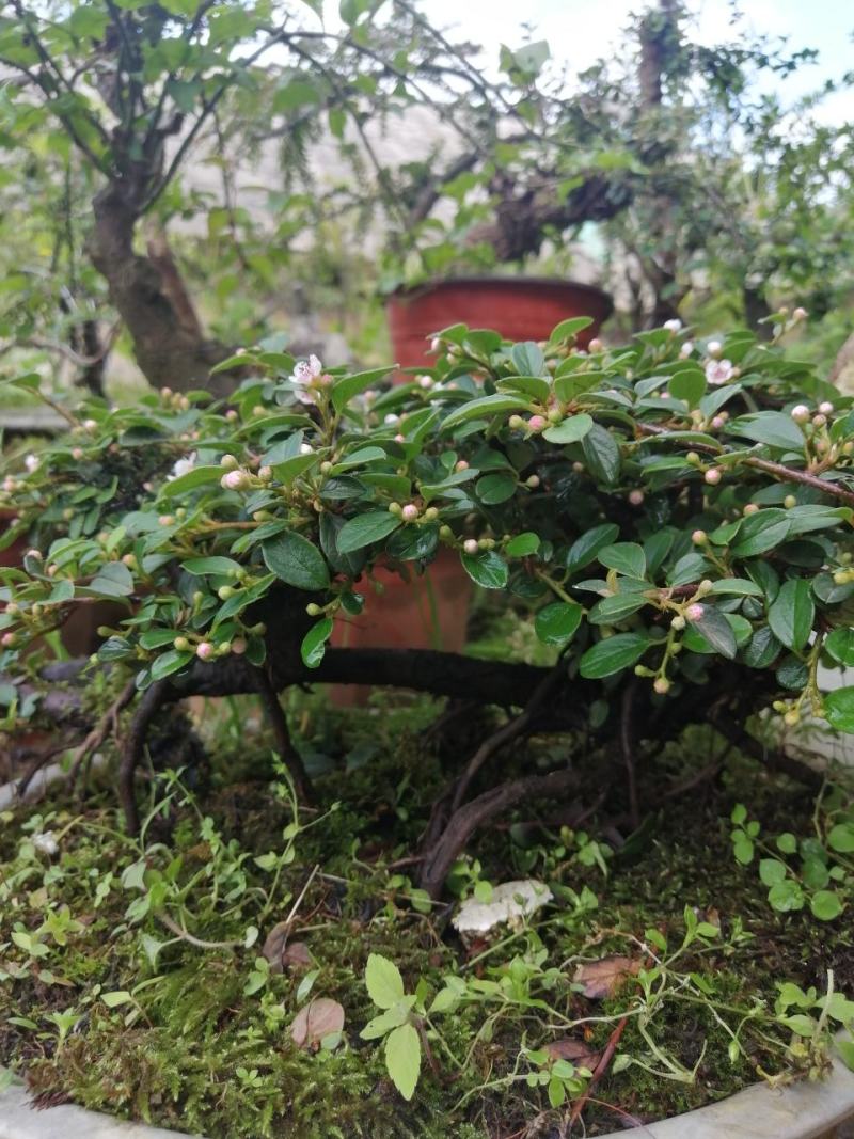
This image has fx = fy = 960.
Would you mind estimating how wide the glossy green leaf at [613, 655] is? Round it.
1 cm
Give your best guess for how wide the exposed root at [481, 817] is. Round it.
1 cm
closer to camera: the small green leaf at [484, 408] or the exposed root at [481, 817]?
the small green leaf
